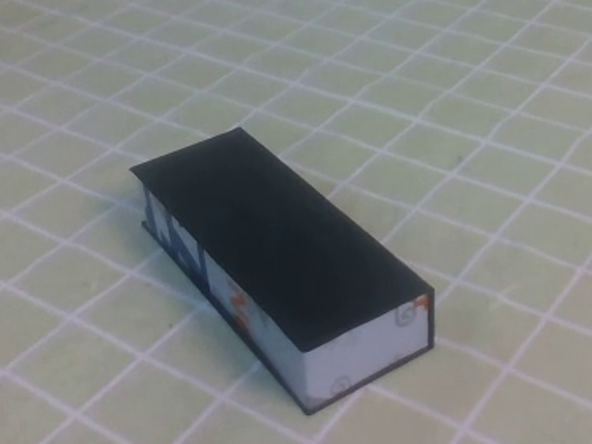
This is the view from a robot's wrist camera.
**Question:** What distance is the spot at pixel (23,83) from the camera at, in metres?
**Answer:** 0.728 m

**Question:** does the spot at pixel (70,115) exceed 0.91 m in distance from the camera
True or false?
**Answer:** false

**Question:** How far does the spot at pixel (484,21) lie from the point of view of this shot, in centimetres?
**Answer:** 75.5 cm

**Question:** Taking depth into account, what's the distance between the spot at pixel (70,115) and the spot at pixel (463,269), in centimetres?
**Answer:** 31.5 cm

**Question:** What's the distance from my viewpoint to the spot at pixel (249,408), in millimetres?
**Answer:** 442 mm

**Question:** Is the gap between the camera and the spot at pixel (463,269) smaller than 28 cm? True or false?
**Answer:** false

